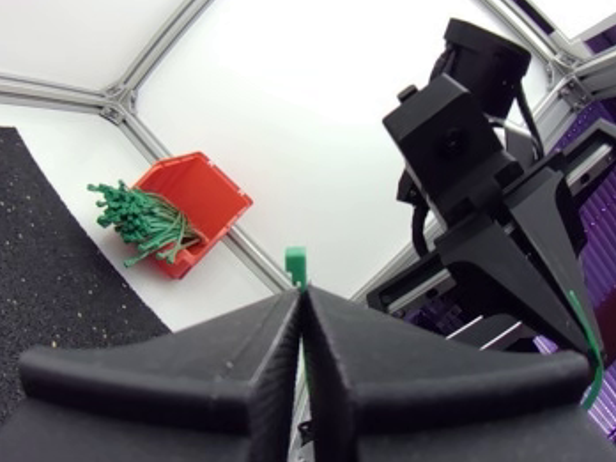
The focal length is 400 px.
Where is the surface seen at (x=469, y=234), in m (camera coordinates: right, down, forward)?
(0.074, 0.003, 0.174)

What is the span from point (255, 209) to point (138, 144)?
0.306m

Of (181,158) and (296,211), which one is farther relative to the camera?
(296,211)

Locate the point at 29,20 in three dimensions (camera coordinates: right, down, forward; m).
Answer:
(-0.459, -0.330, 0.471)

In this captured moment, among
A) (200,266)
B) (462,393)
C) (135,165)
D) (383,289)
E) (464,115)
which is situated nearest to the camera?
(462,393)

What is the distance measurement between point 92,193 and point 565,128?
88.9cm

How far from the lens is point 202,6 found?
76.4cm

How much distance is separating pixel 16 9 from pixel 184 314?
1.791ft

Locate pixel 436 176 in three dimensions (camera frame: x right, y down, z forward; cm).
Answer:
(6.3, -2.6, 18.8)

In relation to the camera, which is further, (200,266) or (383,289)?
(200,266)

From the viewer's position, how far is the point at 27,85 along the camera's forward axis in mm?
542

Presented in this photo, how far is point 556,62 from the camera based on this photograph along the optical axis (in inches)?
25.67

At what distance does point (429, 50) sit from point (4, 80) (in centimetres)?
80.1

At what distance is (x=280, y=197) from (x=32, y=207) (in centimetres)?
50.5

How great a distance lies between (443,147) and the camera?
17.9cm

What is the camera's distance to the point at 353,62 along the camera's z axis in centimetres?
75.7

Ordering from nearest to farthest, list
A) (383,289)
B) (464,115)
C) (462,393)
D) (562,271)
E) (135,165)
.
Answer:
(462,393), (562,271), (464,115), (383,289), (135,165)

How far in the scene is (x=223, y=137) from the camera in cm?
83.0

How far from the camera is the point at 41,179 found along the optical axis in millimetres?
469

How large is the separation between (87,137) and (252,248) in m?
0.406

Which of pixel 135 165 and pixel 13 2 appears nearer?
pixel 13 2

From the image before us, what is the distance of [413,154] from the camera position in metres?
0.180

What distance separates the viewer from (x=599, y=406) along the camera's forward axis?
7.815 feet
